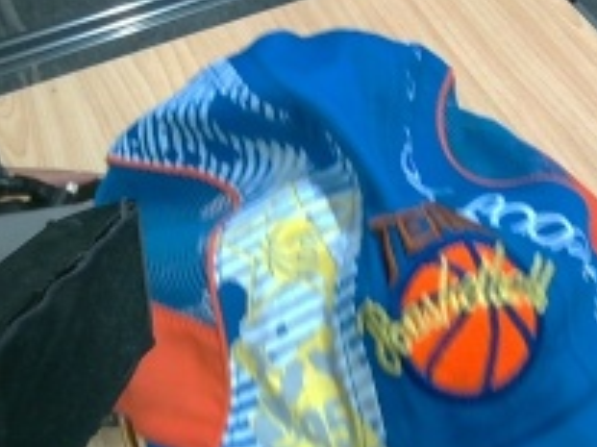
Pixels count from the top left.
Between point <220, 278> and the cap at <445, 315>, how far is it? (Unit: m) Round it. 0.06
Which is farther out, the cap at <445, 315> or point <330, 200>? point <330, 200>
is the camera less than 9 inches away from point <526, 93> nope
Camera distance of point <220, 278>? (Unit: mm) 152
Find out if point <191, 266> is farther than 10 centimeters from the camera yep
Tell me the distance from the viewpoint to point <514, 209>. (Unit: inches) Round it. 6
